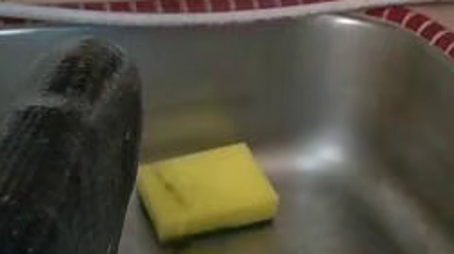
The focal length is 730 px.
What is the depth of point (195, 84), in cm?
56.8
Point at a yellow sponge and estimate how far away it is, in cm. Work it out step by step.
Location: (202, 193)
Edge pixels: (143, 206), (266, 179)
Apparent span = √((266 - 143)² + (206 - 179)²) = 126 px
Actual span ≈ 9.6 cm
Distance = focal length × actual span / apparent span = 730 × 9.6 / 126 = 55.6 cm
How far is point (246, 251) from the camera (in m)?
0.535
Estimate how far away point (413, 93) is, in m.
0.557
